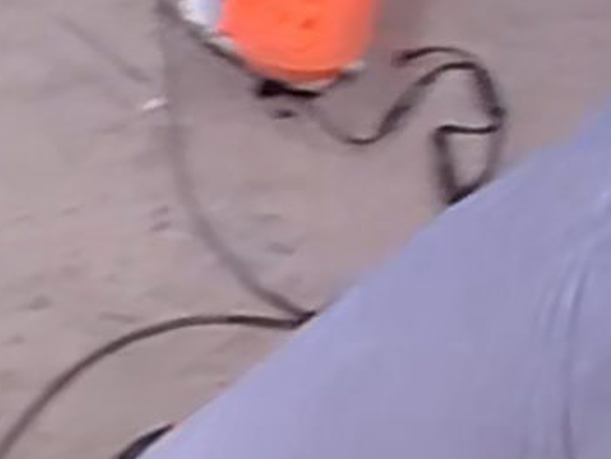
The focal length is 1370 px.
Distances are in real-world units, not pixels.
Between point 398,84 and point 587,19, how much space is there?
193mm

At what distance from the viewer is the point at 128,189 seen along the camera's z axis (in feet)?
3.036

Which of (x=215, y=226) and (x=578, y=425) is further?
(x=215, y=226)

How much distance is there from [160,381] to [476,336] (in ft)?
1.851

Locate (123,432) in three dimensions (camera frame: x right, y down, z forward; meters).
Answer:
(-0.106, 0.118, 0.809)

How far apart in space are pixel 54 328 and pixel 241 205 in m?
0.152

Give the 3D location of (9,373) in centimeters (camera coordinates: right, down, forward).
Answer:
(-17.8, 8.6, 83.0)

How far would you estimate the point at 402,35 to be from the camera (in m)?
1.023

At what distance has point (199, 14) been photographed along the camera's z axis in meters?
1.012

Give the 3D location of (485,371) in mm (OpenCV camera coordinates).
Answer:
(38, 30, 293)

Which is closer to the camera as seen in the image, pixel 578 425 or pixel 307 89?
pixel 578 425

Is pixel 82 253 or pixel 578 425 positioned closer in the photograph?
pixel 578 425

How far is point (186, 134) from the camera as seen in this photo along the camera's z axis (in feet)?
3.137

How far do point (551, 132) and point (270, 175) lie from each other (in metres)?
0.210

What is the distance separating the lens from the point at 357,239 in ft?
2.996

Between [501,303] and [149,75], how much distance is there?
0.732 m

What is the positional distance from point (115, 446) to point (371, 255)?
0.215m

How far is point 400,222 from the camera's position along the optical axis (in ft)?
3.023

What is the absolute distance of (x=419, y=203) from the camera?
3.064ft

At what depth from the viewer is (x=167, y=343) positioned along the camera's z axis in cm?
85.2

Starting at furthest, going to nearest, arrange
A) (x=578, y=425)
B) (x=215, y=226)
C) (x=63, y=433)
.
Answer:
(x=215, y=226) → (x=63, y=433) → (x=578, y=425)

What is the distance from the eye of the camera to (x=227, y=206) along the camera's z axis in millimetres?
919

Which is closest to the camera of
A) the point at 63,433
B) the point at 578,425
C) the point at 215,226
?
the point at 578,425
